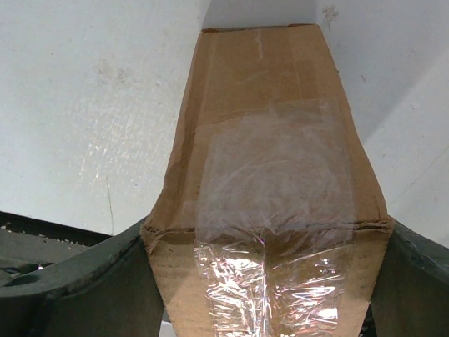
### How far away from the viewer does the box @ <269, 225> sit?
Roughly 0.105 m.

